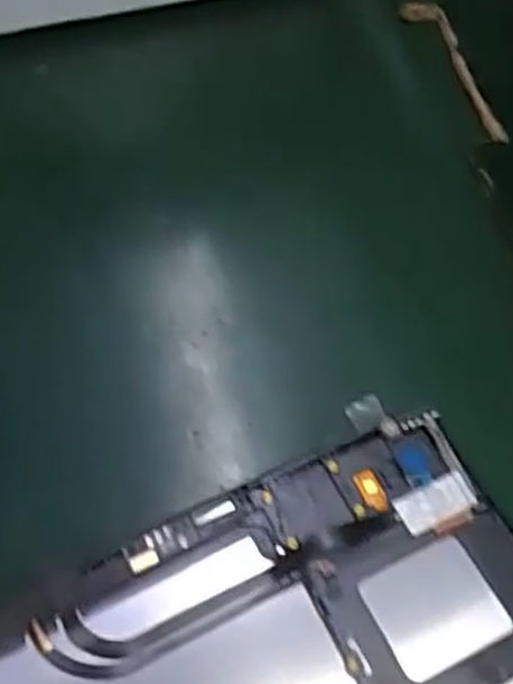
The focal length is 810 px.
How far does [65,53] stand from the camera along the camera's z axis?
1.663 ft

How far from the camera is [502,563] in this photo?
223 mm

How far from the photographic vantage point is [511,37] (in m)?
0.500

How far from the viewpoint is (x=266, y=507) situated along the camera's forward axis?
23.0 cm

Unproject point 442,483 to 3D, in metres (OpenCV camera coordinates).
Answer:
(0.053, 0.040, 0.234)

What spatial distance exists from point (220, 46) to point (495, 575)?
1.317ft

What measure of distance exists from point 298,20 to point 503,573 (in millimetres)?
412

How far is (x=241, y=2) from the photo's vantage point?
0.518 meters

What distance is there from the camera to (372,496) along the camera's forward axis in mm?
232

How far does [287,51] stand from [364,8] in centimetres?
5.9

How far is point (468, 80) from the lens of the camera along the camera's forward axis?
47.4cm

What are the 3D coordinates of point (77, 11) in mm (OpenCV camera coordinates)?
(-115, -213, 504)

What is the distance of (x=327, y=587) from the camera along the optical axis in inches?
8.65

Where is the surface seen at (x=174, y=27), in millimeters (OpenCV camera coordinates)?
(-54, -204, 512)

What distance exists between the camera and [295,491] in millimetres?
234

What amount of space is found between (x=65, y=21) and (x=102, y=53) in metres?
0.030

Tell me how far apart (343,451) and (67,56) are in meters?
0.375
